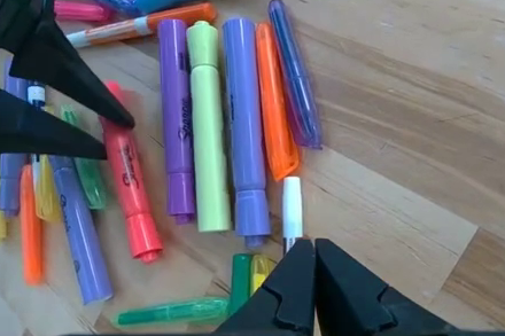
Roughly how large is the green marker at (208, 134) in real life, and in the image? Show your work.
Actual size: about 11.9 cm
Endpoints: (201, 22), (215, 231)
Apparent size = sqrt((215 - 201)^2 + (231 - 22)^2) = 209 px
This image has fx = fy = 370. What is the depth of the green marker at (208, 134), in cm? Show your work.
Depth = focal length * actual size / apparent size = 370 * 11.9 / 209 = 21.1 cm
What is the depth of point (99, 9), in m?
0.26
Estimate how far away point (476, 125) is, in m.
0.16
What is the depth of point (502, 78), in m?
0.16
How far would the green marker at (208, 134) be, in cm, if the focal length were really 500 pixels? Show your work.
Depth = focal length * actual size / apparent size = 500 * 11.9 / 209 = 28.5 cm
